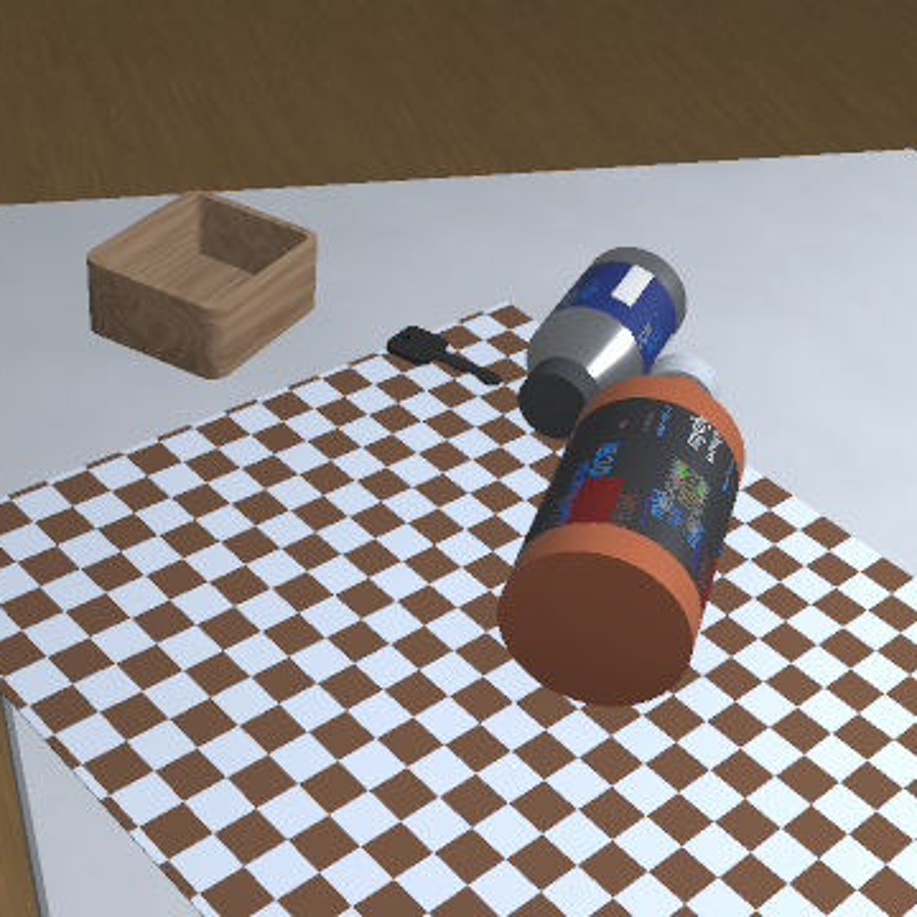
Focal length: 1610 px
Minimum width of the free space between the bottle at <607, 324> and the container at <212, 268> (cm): 10 cm
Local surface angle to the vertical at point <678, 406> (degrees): 82°
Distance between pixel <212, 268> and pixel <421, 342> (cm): 10 cm
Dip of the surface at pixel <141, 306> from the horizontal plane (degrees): 90°
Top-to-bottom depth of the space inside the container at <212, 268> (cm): 3 cm
